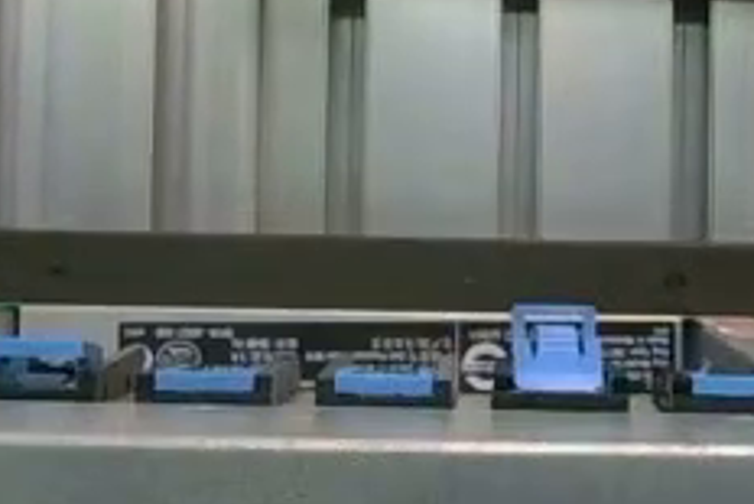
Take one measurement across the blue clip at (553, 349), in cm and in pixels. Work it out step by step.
Physical size ~ 1.1 cm
Opposite edges: (511, 349), (599, 349)
Apparent size = 599 - 511 = 88 px
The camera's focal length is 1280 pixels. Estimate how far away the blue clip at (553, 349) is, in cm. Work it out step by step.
Depth = focal length * physical size / apparent size = 1280 * 1.1 / 88 = 16.0 cm
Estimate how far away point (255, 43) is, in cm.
29.2
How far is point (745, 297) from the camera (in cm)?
27.9
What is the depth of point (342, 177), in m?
0.292
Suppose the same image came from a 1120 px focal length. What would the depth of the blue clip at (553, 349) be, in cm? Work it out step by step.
Depth = focal length * physical size / apparent size = 1120 * 1.1 / 88 = 14.0 cm
